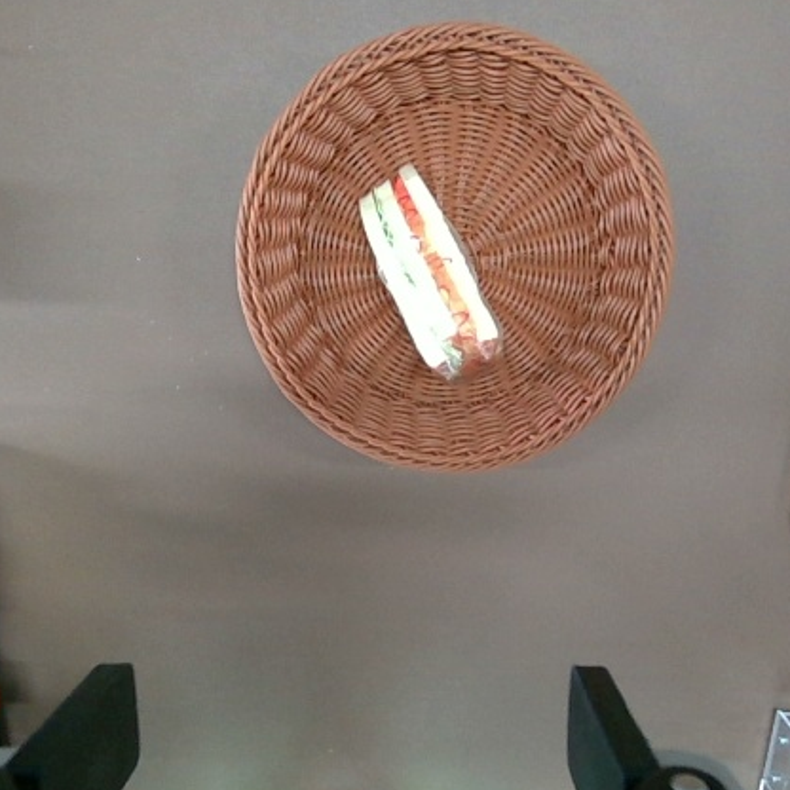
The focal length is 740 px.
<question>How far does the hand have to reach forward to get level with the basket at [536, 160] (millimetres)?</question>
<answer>~385 millimetres</answer>
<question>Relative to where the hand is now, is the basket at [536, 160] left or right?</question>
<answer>Right</answer>
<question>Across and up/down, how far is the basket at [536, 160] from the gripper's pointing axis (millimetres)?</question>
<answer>100 millimetres to the right, 187 millimetres up</answer>
